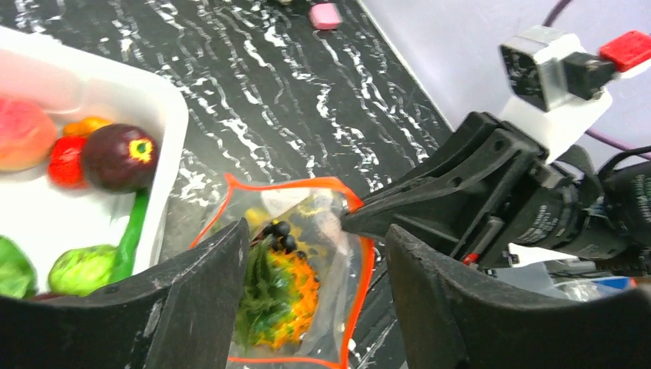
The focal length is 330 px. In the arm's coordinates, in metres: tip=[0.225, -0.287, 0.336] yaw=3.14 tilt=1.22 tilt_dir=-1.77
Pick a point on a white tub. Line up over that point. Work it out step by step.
White tub: at (80, 84)
Spot straight below the gripper: (204, 268)
Error right in the image: about -0.148 m
Error up in the image: about 0.162 m
Image right, in the arm's axes = (cos(yaw), sin(yaw)) = (cos(3.14), sin(3.14)) = (-1.000, 0.002)
Image up, in the arm's axes = (-sin(yaw), cos(yaw)) = (-0.002, -1.000)
Move = error right * image right + error up * image up = -0.148 * (-1.000, 0.002) + 0.162 * (-0.002, -1.000) = (0.148, -0.162) m
Target = tip + move = (0.225, -0.287) + (0.148, -0.162) = (0.373, -0.449) m
Distance to move = sqrt(0.148^2 + (-0.162)^2) = 0.219 m
Lined up to begin with (within 0.02 m)? 0.219 >= 0.02, so no
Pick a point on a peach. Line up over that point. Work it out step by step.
Peach: at (28, 128)
Spot straight below the gripper: (204, 268)
Error right in the image: about -0.191 m
Error up in the image: about 0.126 m
Image right, in the arm's axes = (cos(yaw), sin(yaw)) = (cos(3.14), sin(3.14)) = (-1.000, 0.002)
Image up, in the arm's axes = (-sin(yaw), cos(yaw)) = (-0.002, -1.000)
Move = error right * image right + error up * image up = -0.191 * (-1.000, 0.002) + 0.126 * (-0.002, -1.000) = (0.191, -0.126) m
Target = tip + move = (0.225, -0.287) + (0.191, -0.126) = (0.416, -0.413) m
Distance to move = sqrt(0.191^2 + (-0.126)^2) = 0.229 m
Lined up to begin with (within 0.02 m)? 0.229 >= 0.02, so no
